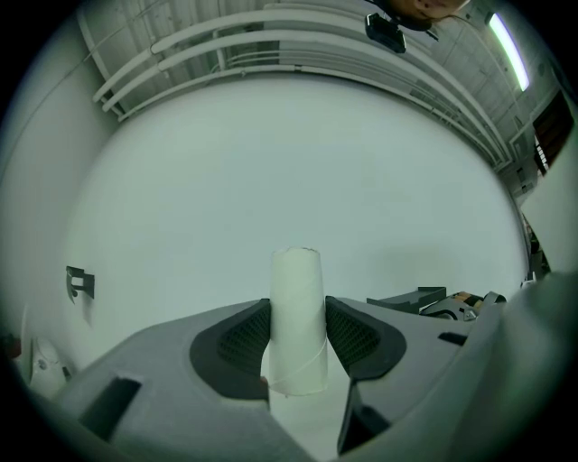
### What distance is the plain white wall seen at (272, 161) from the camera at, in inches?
14.2 inches

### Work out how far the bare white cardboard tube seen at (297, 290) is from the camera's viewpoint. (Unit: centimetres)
10.3 centimetres

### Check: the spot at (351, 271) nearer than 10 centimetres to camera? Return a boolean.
false

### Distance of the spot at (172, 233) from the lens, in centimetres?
28.9 centimetres

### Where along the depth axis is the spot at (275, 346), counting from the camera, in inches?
3.8 inches

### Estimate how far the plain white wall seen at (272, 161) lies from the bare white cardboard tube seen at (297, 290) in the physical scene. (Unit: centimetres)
35.9 centimetres

